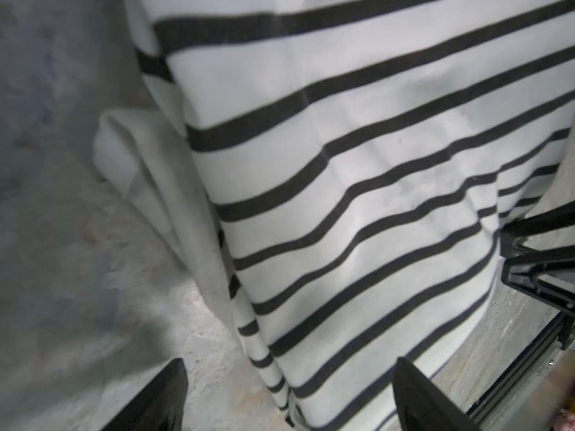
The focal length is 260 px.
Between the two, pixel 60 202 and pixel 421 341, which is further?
pixel 421 341

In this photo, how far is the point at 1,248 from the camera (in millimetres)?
71

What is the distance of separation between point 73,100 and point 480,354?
35.3cm

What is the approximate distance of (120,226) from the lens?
0.083 metres

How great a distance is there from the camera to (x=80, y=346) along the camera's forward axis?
0.286 feet

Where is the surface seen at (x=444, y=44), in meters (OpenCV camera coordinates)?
(0.055, -0.056, 0.092)

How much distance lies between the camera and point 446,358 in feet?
0.459

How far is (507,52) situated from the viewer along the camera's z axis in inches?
4.17

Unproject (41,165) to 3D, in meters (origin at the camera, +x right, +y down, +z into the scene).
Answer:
(-0.064, -0.012, 0.070)

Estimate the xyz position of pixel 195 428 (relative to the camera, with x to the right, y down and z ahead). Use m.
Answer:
(-0.042, 0.091, 0.120)

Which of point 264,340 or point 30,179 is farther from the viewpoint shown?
point 264,340

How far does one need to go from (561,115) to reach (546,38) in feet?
0.138

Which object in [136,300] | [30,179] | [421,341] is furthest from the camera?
[421,341]

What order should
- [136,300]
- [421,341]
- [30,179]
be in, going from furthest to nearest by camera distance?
1. [421,341]
2. [136,300]
3. [30,179]

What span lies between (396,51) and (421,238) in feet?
0.241

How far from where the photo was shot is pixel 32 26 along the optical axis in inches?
2.45

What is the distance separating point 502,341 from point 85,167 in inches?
14.99

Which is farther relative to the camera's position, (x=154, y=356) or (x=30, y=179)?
(x=154, y=356)

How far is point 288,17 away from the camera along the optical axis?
0.067 m

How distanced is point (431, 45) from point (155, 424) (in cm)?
13.7

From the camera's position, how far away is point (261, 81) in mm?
68

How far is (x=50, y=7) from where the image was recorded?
0.063 m

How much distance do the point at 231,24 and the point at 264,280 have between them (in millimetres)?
70
